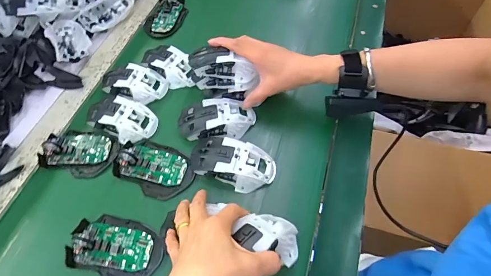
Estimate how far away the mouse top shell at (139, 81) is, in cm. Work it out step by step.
Edge pixels: (106, 73), (167, 93)
Real size ≈ 10.9 cm
Size in pixels = sqrt((167 - 106)^2 + (93 - 73)^2) = 64 px
Focal length ≈ 330 px
Distance from the camera = focal length * real size / size in pixels = 330 * 10.9 / 64 = 56.2 cm
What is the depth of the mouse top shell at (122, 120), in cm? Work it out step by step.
Edge pixels: (93, 104), (149, 139)
Real size ≈ 10.3 cm
Size in pixels = sqrt((149 - 93)^2 + (139 - 104)^2) = 66 px
Distance from the camera = focal length * real size / size in pixels = 330 * 10.3 / 66 = 51.5 cm
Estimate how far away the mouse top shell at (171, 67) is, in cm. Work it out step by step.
Edge pixels: (153, 48), (194, 86)
Real size ≈ 9.8 cm
Size in pixels = sqrt((194 - 153)^2 + (86 - 48)^2) = 56 px
Distance from the camera = focal length * real size / size in pixels = 330 * 9.8 / 56 = 57.8 cm
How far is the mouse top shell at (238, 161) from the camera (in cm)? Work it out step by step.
Edge pixels: (194, 146), (273, 181)
Real size ≈ 11.8 cm
Size in pixels = sqrt((273 - 194)^2 + (181 - 146)^2) = 86 px
Distance from the camera = focal length * real size / size in pixels = 330 * 11.8 / 86 = 45.3 cm
